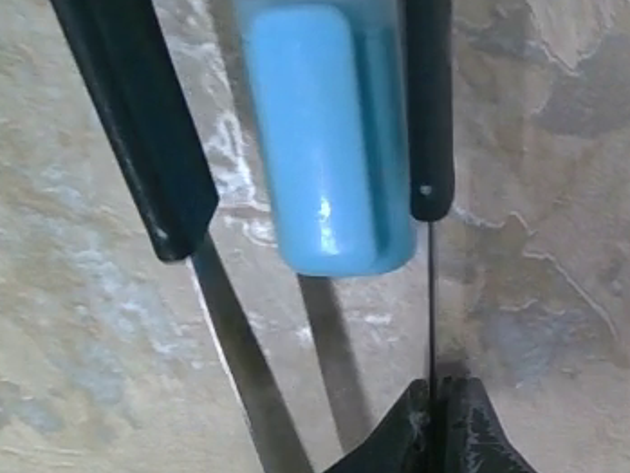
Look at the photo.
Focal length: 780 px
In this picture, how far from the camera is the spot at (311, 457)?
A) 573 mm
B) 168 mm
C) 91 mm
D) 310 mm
B) 168 mm
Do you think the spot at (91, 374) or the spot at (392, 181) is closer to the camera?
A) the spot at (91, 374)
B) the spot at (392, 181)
B) the spot at (392, 181)
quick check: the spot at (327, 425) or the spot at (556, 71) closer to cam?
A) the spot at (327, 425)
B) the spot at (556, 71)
B) the spot at (556, 71)
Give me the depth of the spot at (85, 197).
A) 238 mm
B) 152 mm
B) 152 mm
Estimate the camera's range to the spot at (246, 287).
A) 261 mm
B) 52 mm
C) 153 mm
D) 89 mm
C) 153 mm
